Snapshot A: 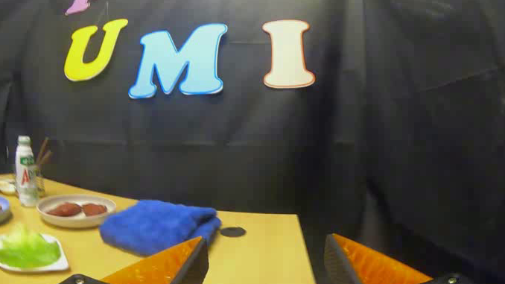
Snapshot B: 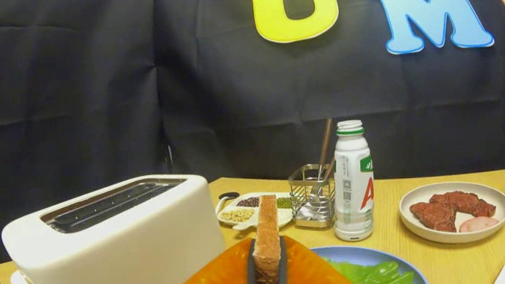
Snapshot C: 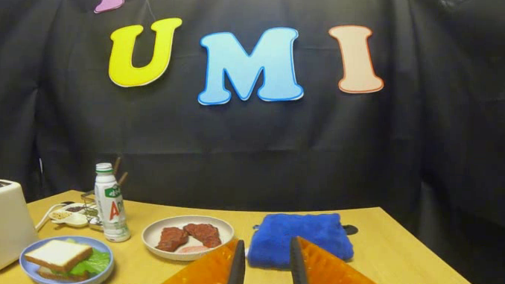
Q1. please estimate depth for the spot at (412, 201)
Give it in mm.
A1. 724 mm.

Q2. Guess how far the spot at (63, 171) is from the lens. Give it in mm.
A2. 802 mm.

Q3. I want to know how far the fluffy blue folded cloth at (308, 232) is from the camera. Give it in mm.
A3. 409 mm.

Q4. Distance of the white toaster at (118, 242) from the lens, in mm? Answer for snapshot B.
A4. 129 mm.

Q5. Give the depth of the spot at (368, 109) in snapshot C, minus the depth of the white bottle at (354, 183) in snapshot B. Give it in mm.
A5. 421 mm.

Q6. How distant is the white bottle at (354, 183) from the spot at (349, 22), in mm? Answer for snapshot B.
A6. 554 mm.

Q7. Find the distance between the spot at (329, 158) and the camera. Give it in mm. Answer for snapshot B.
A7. 657 mm.

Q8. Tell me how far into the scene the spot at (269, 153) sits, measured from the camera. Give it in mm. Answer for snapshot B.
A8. 748 mm.

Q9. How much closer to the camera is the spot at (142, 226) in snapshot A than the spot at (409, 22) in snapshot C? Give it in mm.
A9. 332 mm.

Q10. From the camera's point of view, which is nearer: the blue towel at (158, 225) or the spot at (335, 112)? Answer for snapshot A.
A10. The blue towel at (158, 225).

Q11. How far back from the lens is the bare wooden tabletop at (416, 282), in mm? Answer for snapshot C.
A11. 254 mm.

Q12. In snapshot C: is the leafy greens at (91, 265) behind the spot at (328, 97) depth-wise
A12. No.

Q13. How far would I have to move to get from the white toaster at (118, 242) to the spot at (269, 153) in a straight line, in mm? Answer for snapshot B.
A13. 636 mm.

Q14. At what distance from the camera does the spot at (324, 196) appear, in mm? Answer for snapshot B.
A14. 390 mm.

